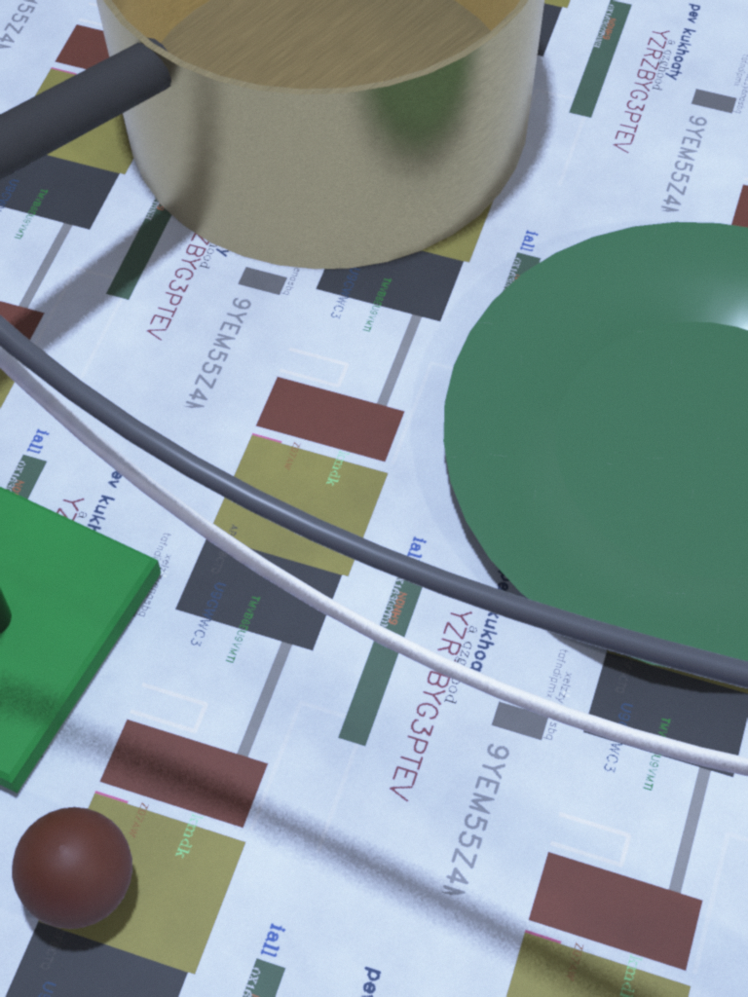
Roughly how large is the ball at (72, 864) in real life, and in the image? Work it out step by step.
Real size ≈ 4.2 cm
Endpoints: (72, 807), (72, 928)
Size in the image = 928 − 807 = 121 px
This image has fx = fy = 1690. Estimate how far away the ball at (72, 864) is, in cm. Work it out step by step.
Depth = focal length × real size / size in the image = 1690 × 4.2 / 121 = 58.7 cm
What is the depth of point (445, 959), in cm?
61.0
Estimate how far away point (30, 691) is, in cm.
64.9
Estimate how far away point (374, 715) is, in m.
0.659
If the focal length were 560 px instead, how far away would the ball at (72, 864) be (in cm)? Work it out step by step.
Depth = focal length × real size / size in the image = 560 × 4.2 / 121 = 19.4 cm
